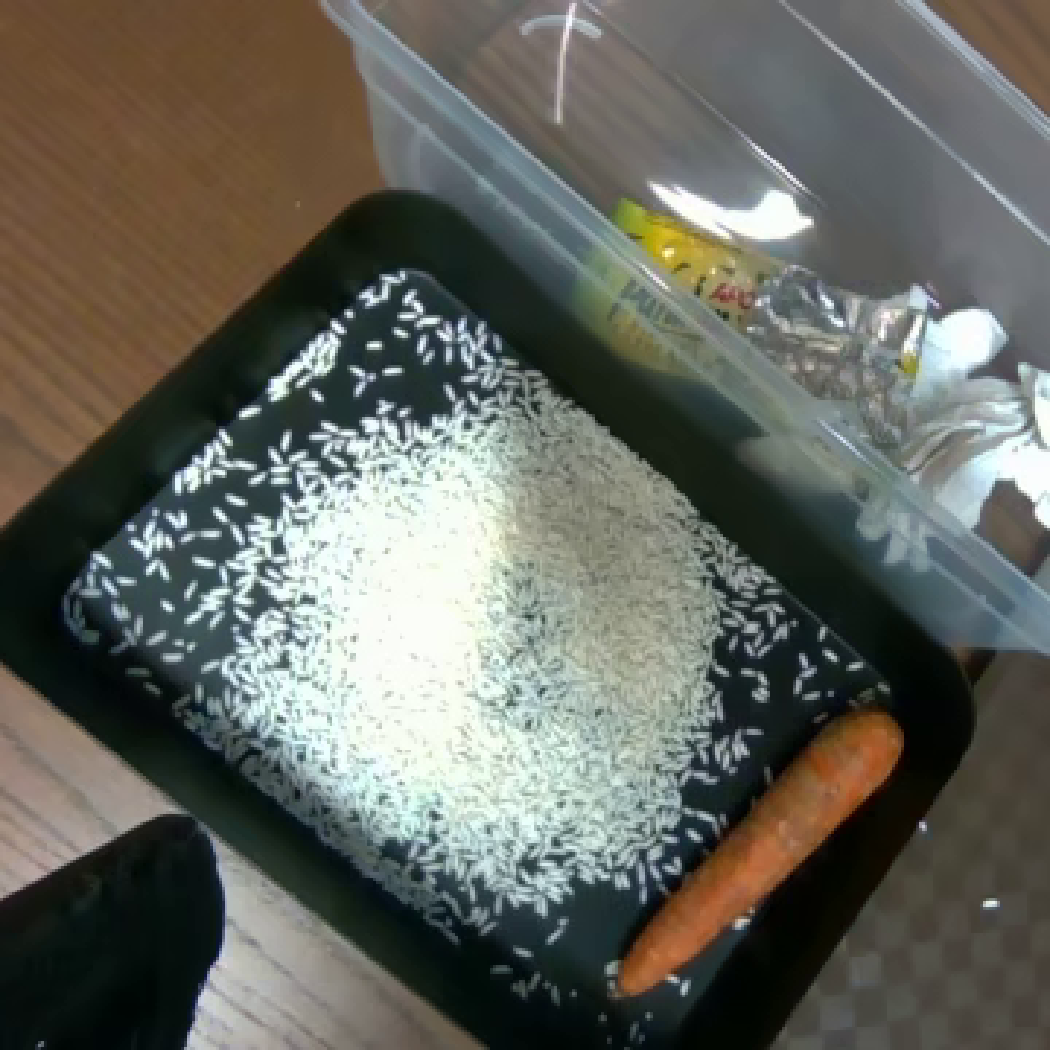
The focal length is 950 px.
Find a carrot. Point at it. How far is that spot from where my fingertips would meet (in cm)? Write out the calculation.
Where the fingertips would meet: at (650, 862), depth ~ 9.5 cm
Carrot: at (838, 771), depth ~ 32.1 cm
Ahead = object depth - fingertip depth = 32.1 - 9.5 = 22.6 cm
Right of the fingertips ~ 6.1 cm
Down from the fingertips ~ 4.9 cm
Total distance = sqrt(ahead**2 + right**2 + down**2) = sqrt(22.6**2 + 6.1**2 + 4.9**2) = 23.9 cm
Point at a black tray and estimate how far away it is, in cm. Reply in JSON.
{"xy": [398, 231], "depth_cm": 32.0}
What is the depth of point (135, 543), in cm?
30.1
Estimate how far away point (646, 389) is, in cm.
32.8
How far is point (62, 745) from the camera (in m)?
0.29
